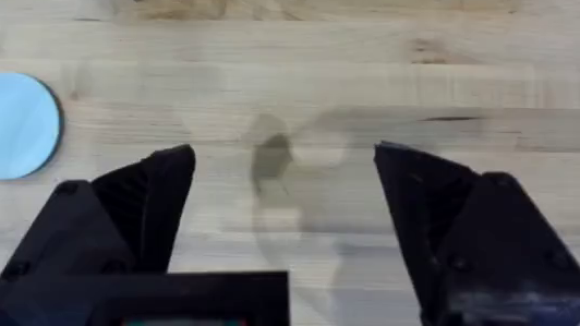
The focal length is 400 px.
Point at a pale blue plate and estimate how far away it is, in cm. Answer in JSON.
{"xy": [7, 115], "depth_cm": 43.1}
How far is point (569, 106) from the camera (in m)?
0.414
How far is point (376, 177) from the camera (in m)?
0.418
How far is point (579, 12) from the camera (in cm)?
41.8
